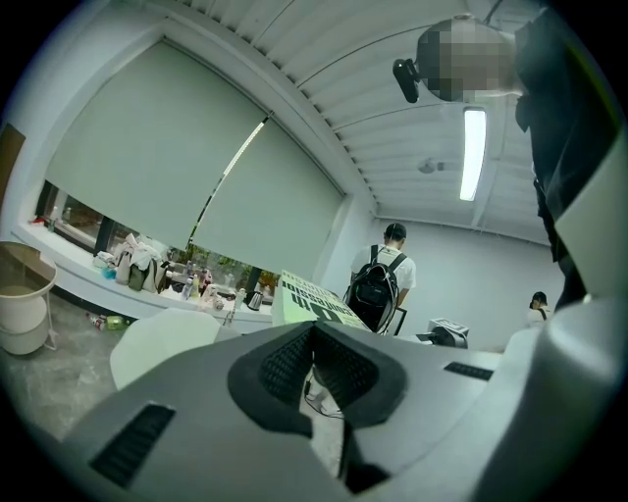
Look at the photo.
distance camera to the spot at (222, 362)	5.2 cm
